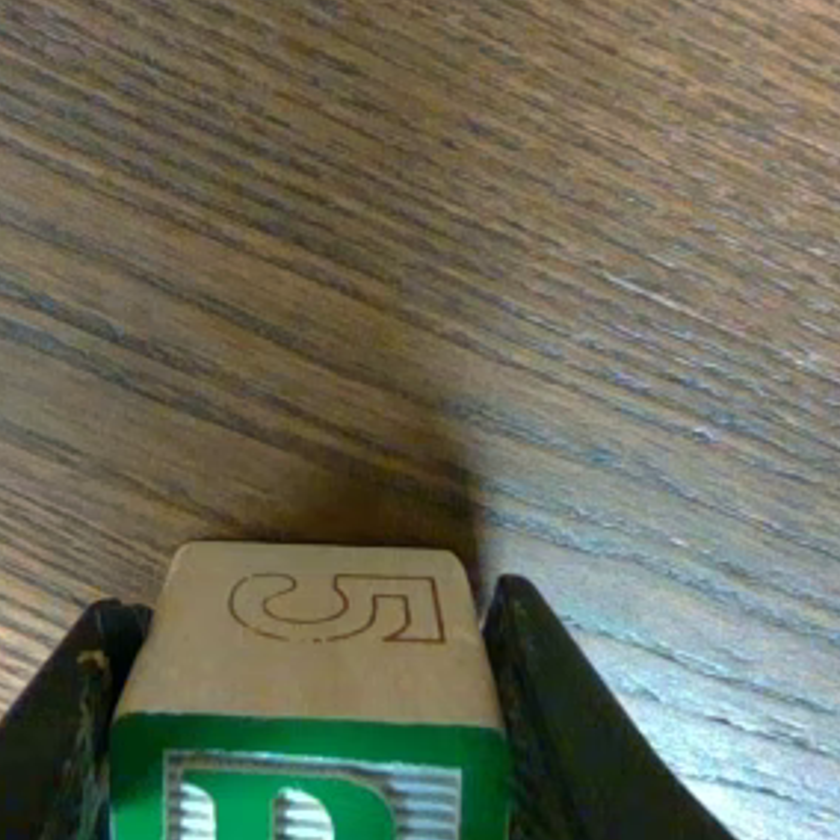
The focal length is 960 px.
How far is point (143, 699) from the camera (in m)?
0.074
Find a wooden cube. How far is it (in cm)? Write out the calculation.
Pixel: (306, 723)
Opposite edges: (125, 695), (495, 695)
Apparent size = 495 - 125 = 370 px
Physical size ~ 2.9 cm
Distance = focal length * physical size / apparent size = 960 * 2.9 / 370 = 7.5 cm
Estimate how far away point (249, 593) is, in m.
0.088
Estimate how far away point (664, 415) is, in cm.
10.2
